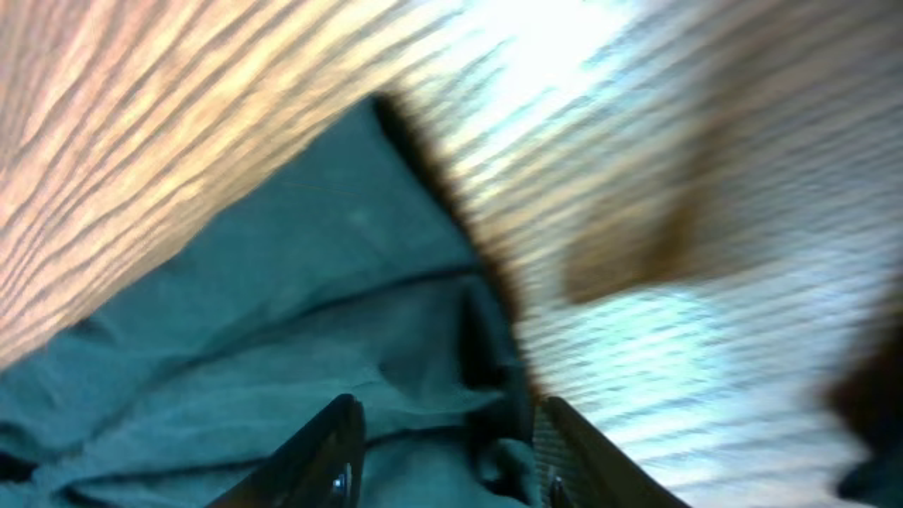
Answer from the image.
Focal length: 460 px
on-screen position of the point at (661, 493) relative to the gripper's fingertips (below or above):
below
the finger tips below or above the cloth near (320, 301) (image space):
below
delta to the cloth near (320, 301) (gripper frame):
4 cm to the left / 0 cm up / 4 cm forward
